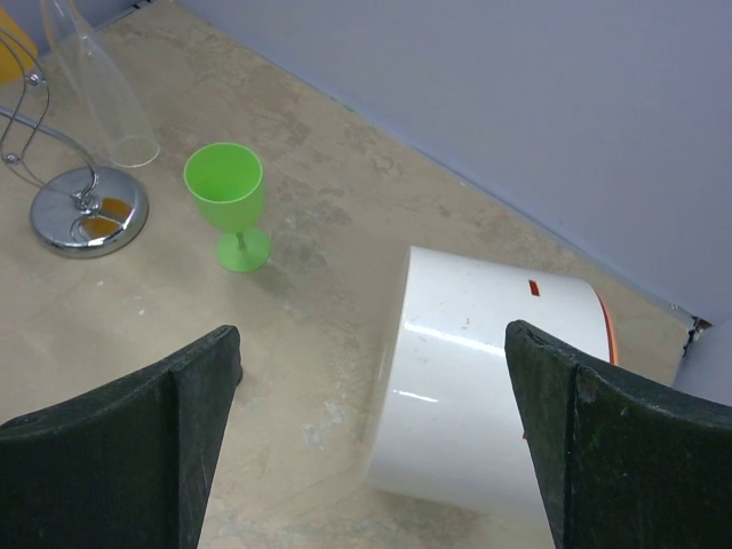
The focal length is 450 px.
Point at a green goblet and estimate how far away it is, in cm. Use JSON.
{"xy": [224, 174], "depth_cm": 53.1}
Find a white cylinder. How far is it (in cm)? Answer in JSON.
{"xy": [451, 445], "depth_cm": 32.8}
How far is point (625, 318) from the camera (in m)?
0.661
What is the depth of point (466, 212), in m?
0.715
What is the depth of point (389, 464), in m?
0.342
